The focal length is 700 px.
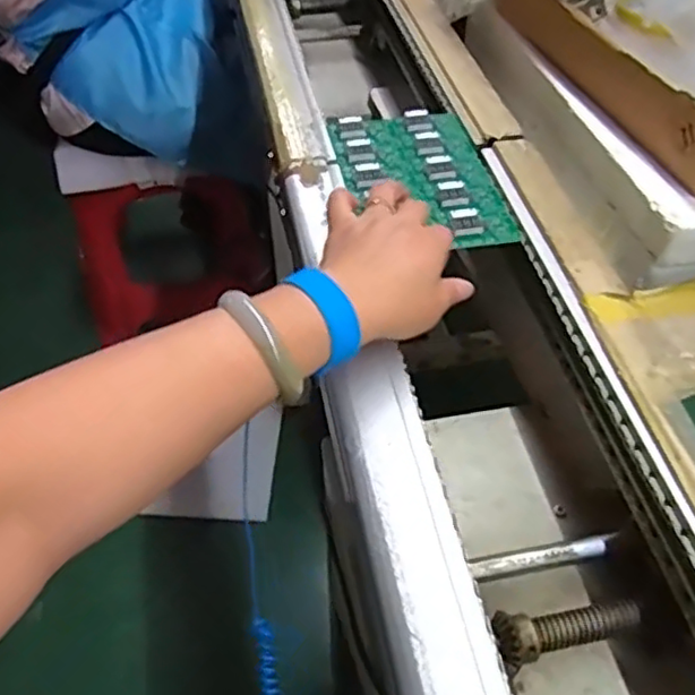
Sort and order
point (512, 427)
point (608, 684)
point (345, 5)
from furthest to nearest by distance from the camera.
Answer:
point (345, 5), point (512, 427), point (608, 684)

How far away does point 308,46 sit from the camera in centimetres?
98.3

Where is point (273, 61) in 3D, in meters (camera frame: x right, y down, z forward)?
(-0.076, -0.292, 0.711)

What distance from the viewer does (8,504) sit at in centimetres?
27.7

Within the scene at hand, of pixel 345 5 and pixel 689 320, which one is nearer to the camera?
pixel 689 320

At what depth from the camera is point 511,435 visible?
0.56 metres

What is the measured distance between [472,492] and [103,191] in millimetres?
985

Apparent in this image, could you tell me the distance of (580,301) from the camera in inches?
19.55

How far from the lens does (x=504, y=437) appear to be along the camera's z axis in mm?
561

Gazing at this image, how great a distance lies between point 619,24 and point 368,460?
0.56 m

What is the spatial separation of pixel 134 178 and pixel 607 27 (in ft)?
2.77

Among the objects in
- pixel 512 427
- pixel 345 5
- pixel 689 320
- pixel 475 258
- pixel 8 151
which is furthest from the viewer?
pixel 8 151

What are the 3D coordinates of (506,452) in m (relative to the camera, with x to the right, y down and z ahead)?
(0.126, 0.083, 0.552)

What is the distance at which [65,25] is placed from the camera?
107.2 cm

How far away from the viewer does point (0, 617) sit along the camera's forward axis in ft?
0.91

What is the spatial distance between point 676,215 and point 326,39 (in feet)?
2.12

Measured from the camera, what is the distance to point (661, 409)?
0.43 metres

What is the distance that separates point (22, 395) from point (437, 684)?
0.23 metres

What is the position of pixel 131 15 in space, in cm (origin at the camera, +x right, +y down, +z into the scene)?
(-34.2, -52.7, 110.5)

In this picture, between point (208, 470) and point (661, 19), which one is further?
point (208, 470)

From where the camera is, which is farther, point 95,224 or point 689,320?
point 95,224

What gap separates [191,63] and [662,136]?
822 mm

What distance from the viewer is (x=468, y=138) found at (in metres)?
0.65
